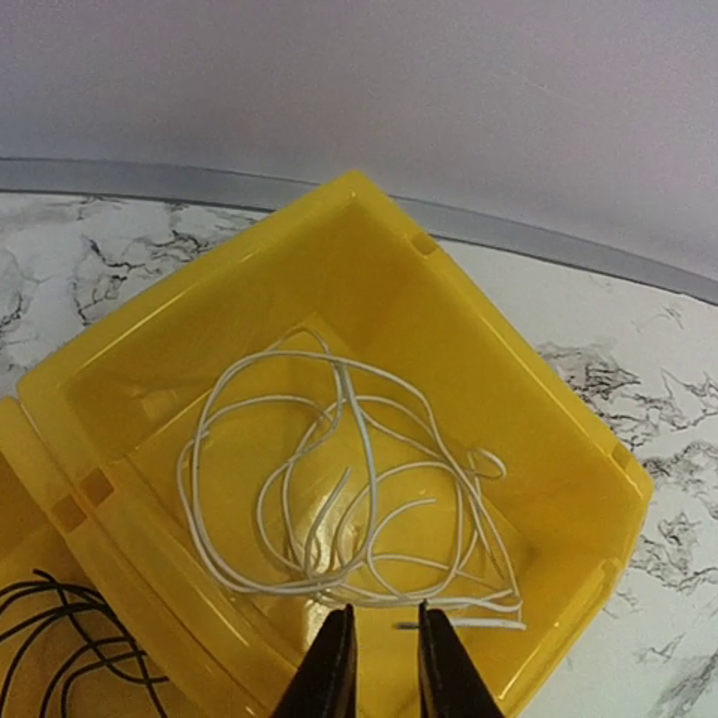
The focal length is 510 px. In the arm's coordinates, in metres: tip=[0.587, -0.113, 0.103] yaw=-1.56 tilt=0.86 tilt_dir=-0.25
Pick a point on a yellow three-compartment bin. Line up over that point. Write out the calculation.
Yellow three-compartment bin: at (338, 264)
Where the gripper would land: (321, 602)
Offset right in the picture ≈ -0.004 m
Offset up in the picture ≈ 0.114 m
Picture right, in the arm's axes = (cos(yaw), sin(yaw)) = (cos(-1.56), sin(-1.56)) = (0.011, -1.000)
Picture up, in the arm's axes = (-sin(yaw), cos(yaw)) = (1.000, 0.011)
Move = offset right × picture right + offset up × picture up = -0.004 × (0.011, -1.000) + 0.114 × (1.000, 0.011) = (0.114, 0.005) m
Target = tip + move = (0.587, -0.113) + (0.114, 0.005) = (0.701, -0.108) m
Length of the move = √(0.114² + 0.005²) = 0.114 m
Lined up already (within 0.02 m)? 0.114 ≥ 0.02, so no
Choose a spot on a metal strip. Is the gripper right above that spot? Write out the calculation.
Metal strip: at (158, 182)
Where the gripper would land: (321, 602)
Offset right in the picture ≈ -0.090 m
Offset up in the picture ≈ 0.189 m
Picture right, in the arm's axes = (cos(yaw), sin(yaw)) = (cos(-1.56), sin(-1.56)) = (0.011, -1.000)
Picture up, in the arm's axes = (-sin(yaw), cos(yaw)) = (1.000, 0.011)
Move = offset right × picture right + offset up × picture up = -0.090 × (0.011, -1.000) + 0.189 × (1.000, 0.011) = (0.188, 0.092) m
Target = tip + move = (0.587, -0.113) + (0.188, 0.092) = (0.775, -0.021) m
Length of the move = √(0.188² + 0.092²) = 0.209 m
Lined up (within 0.02 m)? 0.209 ≥ 0.02, so no
